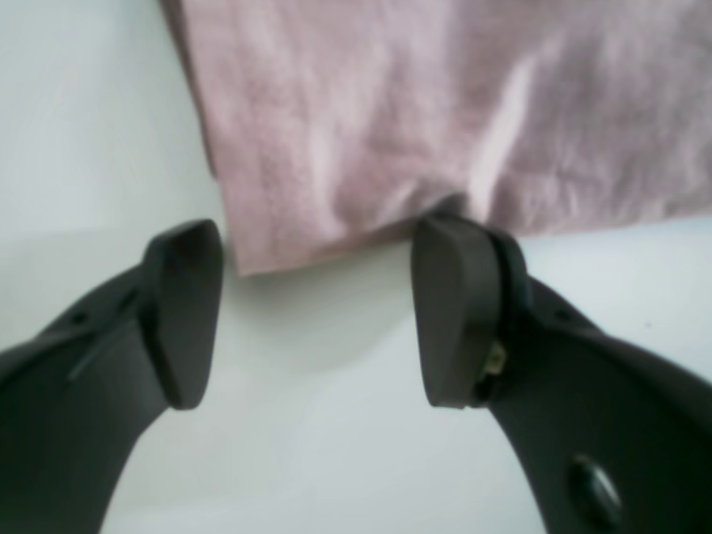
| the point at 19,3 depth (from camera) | 11.2 cm. |
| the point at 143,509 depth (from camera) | 15.0 cm. |
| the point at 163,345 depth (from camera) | 8.0 cm. |
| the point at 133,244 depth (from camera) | 12.7 cm. |
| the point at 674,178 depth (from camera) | 12.3 cm. |
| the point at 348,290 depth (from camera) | 13.0 cm. |
